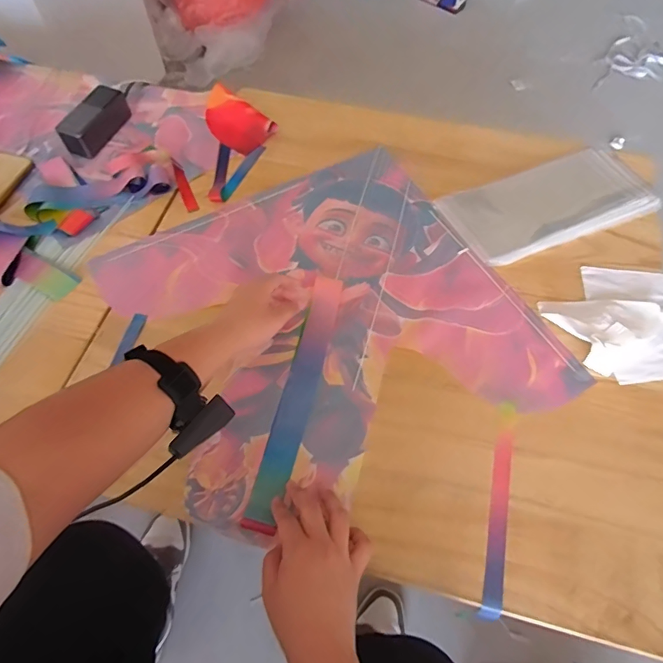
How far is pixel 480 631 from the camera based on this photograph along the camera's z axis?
869 mm

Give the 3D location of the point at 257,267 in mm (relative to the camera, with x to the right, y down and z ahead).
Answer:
(-113, -97, 683)

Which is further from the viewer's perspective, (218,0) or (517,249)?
(218,0)

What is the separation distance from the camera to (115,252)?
683 millimetres

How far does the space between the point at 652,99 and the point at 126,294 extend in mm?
1974

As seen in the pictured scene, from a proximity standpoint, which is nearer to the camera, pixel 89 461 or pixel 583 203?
pixel 89 461

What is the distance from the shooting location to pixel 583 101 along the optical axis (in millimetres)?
1689

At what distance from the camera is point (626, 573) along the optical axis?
482 mm

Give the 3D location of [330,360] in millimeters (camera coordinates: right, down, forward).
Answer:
(-1, 39, 603)

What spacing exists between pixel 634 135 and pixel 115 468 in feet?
6.62

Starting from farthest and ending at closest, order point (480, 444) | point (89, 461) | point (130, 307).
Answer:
point (130, 307) > point (480, 444) > point (89, 461)

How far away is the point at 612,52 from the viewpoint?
173.2cm

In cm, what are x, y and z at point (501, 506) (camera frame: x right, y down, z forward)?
(19.6, 20.2, 51.8)

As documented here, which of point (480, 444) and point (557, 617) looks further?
point (480, 444)

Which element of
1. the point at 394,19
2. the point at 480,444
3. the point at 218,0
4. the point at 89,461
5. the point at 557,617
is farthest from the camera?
the point at 394,19

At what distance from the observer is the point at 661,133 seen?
64.78 inches

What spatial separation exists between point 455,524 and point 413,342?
231 mm

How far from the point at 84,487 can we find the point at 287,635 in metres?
0.22

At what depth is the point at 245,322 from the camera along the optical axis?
0.51m

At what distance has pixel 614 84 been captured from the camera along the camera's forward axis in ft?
5.48

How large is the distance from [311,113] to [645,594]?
834 mm

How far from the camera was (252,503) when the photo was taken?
514 millimetres

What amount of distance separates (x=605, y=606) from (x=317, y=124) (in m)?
0.81
